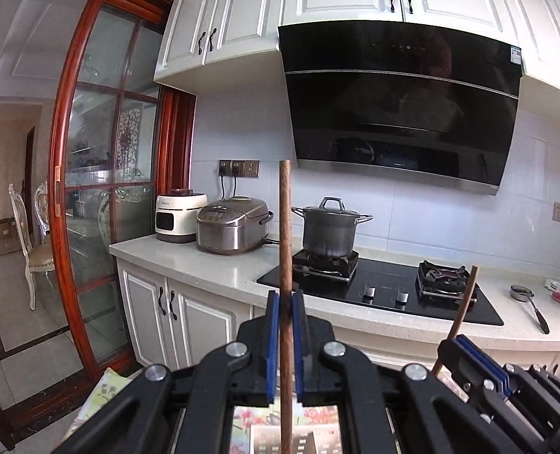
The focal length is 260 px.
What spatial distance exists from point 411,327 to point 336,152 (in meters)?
0.74

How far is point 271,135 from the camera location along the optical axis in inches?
50.60

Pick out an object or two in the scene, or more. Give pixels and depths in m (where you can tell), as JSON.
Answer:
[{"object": "rice cooker", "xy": [232, 227], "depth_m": 1.030}, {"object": "glass sliding door", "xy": [109, 185]}, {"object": "brown wooden chopstick", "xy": [285, 253], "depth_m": 0.148}, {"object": "black gas hob", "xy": [388, 290], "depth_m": 0.774}, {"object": "white appliance", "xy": [179, 217], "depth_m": 1.141}, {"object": "pot", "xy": [331, 227], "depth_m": 0.861}]

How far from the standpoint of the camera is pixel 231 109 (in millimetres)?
1358

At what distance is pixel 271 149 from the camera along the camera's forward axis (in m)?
1.30

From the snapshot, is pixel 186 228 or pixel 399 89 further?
pixel 186 228

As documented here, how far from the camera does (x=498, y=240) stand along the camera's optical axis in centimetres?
90.1

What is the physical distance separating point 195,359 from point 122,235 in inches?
32.17

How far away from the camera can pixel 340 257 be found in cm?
88.4

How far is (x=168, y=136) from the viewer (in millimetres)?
1419

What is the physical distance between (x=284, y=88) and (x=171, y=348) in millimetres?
1364

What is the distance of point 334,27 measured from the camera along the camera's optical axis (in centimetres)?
70.8

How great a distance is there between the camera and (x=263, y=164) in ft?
4.35

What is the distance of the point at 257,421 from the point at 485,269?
115.4 centimetres

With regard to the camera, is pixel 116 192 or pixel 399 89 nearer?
pixel 399 89

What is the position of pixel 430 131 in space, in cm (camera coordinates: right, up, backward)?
(56.1, 36.2, -81.6)

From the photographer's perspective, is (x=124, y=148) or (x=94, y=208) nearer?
(x=94, y=208)

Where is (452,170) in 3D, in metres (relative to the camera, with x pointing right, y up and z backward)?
(0.688, 0.233, -0.864)
